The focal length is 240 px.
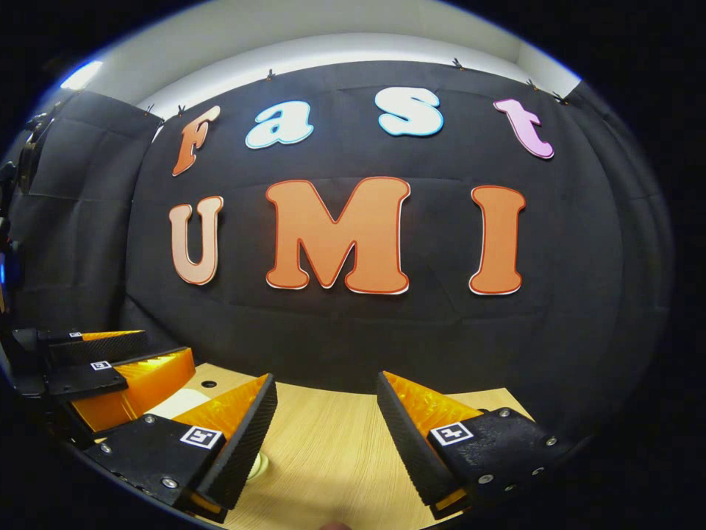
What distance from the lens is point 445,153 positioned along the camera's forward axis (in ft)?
1.647

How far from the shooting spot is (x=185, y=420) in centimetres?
6.5

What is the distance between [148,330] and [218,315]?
43.9 cm

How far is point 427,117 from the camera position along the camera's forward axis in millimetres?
503

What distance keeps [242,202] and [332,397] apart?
0.704m

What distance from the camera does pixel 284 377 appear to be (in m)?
0.633

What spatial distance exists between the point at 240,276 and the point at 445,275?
21.08 inches

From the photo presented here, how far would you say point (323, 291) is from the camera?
0.564 meters

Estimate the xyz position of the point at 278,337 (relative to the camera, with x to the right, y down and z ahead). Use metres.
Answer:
(-0.205, 0.231, 0.607)

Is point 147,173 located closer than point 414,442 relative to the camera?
No

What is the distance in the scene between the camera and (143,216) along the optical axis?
675mm

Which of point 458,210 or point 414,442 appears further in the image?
point 458,210

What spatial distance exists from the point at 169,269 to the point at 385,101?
3.083 feet

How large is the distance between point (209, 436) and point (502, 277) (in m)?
0.622

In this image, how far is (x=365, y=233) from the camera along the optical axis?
0.533 meters

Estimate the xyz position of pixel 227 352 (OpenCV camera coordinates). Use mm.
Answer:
(-404, 330, 646)

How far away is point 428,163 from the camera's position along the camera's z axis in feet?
1.672

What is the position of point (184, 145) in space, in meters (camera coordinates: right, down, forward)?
(-0.636, -0.552, 0.639)

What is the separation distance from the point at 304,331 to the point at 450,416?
550 mm

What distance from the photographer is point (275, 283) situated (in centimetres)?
58.1
